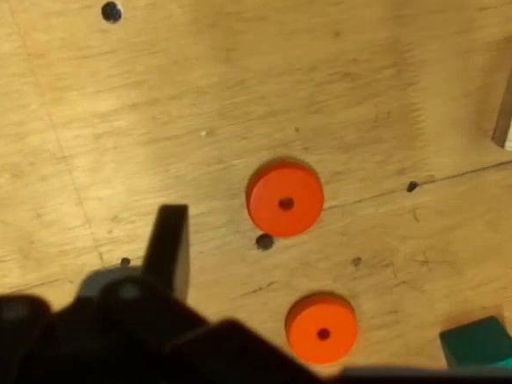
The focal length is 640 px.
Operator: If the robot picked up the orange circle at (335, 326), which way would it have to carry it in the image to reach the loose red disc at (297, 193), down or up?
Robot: up
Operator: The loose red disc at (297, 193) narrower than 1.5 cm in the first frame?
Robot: no
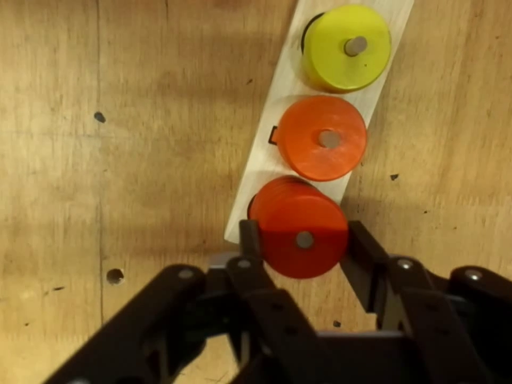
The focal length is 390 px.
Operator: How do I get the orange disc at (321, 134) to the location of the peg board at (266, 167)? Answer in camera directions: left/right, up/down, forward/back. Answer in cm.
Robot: left 2.0 / down 1.1 / forward 3.8
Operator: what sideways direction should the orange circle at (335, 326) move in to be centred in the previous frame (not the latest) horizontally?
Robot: left
